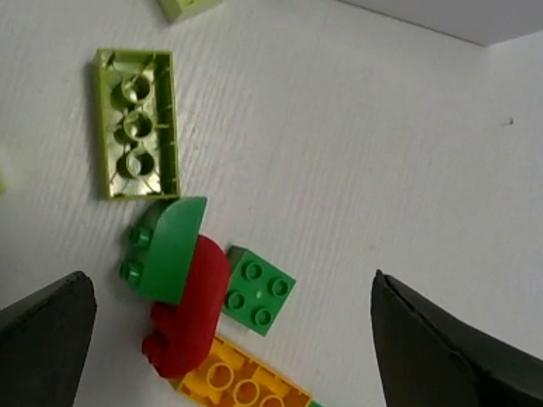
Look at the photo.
Depth-wise, point (x=495, y=93) exceeds point (x=68, y=257) by 0.099 metres.
From the camera's viewpoint, the closer of point (x=126, y=365) and point (x=334, y=362) is point (x=126, y=365).
Of point (x=375, y=125) and point (x=163, y=207), the one sitting further away is point (x=375, y=125).
In this image, the depth of point (x=112, y=215) is roughly 0.252 metres.
The segment joining point (x=68, y=257) and point (x=495, y=93) has a length of 0.266 metres.
